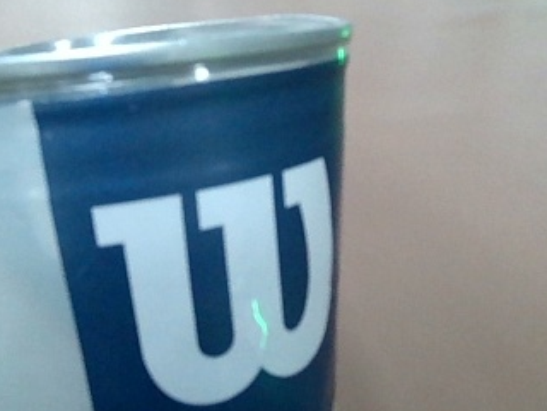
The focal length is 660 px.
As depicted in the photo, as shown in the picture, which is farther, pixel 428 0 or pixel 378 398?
pixel 428 0

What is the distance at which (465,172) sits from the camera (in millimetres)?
496

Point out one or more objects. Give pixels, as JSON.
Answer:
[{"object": "clear tennis-ball can", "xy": [159, 333]}]

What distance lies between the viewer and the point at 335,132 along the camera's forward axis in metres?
0.082

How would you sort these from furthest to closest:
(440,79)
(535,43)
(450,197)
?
1. (535,43)
2. (440,79)
3. (450,197)

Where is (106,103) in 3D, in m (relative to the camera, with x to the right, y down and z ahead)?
(-0.017, -0.010, 0.067)

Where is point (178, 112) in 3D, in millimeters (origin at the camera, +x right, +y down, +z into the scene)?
(-10, -10, 69)

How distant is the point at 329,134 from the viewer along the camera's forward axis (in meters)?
0.081

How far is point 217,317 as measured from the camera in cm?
7.6

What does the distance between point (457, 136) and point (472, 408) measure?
27.4cm

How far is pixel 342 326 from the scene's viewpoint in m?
0.367

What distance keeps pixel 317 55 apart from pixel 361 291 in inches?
12.73

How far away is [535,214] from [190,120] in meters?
0.422

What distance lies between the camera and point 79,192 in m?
0.069

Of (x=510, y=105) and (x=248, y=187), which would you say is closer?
(x=248, y=187)

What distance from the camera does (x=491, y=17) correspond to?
29.71 inches

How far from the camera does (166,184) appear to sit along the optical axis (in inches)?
2.76

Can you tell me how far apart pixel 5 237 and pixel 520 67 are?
64.3cm
